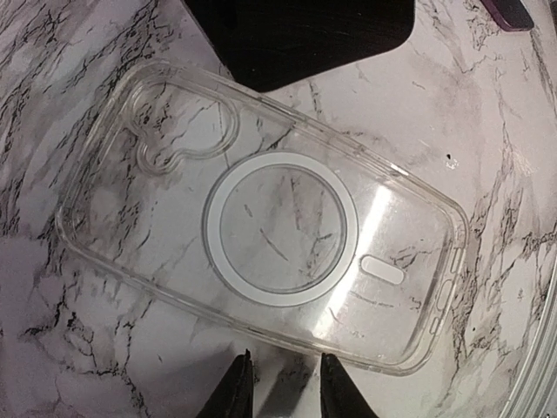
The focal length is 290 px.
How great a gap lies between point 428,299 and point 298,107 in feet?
0.319

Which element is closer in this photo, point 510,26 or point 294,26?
point 294,26

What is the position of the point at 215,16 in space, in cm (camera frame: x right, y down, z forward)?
(-3.0, -8.6, 10.6)

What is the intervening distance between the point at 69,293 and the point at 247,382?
72mm

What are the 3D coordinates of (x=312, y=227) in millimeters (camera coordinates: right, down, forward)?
(10, 5, 106)

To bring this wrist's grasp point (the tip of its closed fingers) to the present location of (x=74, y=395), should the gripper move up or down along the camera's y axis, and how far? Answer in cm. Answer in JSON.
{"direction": "down", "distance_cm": 1.9}

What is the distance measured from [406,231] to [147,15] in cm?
14.8

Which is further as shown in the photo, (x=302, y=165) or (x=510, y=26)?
(x=510, y=26)

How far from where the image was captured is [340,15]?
118 millimetres

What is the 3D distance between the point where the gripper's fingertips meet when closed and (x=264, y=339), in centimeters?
1.3

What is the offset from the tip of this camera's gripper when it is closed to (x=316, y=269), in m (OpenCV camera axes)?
(0.011, -0.033, 0.012)

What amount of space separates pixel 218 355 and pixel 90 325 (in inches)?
1.92

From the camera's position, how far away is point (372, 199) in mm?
112

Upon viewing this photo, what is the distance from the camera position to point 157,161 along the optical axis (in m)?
0.097

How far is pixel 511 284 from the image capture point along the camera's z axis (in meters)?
0.126

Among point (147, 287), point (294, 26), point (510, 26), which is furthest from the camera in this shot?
point (510, 26)

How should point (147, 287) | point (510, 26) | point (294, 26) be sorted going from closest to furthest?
point (147, 287)
point (294, 26)
point (510, 26)

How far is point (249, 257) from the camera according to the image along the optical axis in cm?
10.1

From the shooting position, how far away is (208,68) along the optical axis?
0.104 m

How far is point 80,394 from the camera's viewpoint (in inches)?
3.22

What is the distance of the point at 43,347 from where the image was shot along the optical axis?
81mm

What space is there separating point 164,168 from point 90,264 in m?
0.044

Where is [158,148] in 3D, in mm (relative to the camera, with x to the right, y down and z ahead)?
(-45, -24, 98)

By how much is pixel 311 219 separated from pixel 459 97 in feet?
0.357

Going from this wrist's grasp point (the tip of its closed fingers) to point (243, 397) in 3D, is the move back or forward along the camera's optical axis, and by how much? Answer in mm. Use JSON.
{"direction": "back", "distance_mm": 19}

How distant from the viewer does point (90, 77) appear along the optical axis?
94mm

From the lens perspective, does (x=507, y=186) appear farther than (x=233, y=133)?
Yes
